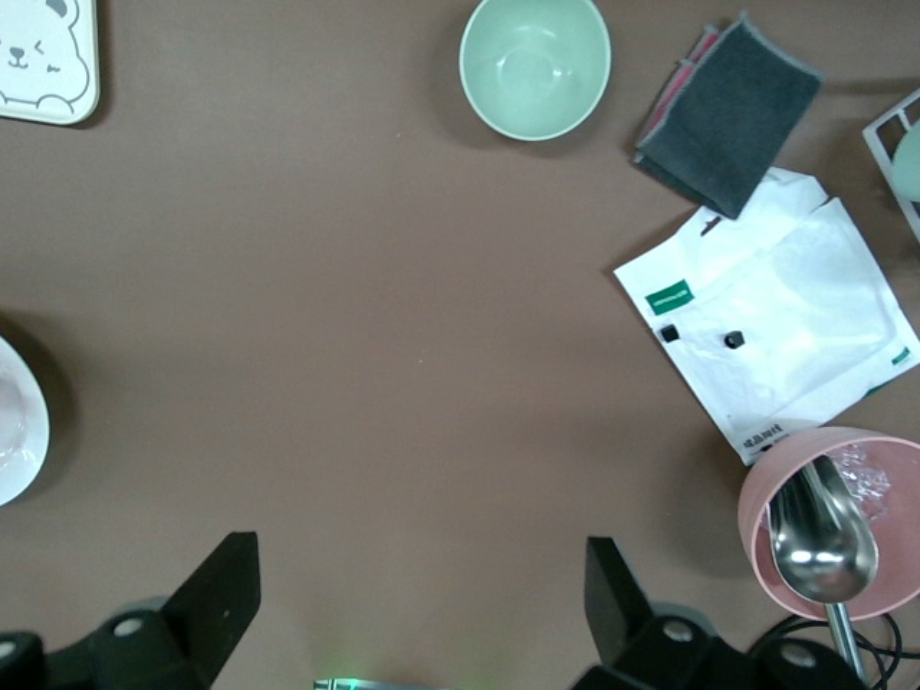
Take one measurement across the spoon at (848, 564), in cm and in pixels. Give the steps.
True size ≈ 8.5 cm
Edge pixels: (799, 593), (876, 548)
Size in pixels = √((876 − 799)² + (593 − 548)²) = 89 px
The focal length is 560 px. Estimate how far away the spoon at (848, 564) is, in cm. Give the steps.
Depth = focal length × true size / size in pixels = 560 × 8.5 / 89 = 53.5 cm
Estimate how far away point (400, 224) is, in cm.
52.1
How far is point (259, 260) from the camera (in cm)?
52.8
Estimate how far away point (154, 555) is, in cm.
61.0
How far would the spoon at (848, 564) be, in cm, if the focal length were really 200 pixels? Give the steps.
Depth = focal length × true size / size in pixels = 200 × 8.5 / 89 = 19.1 cm
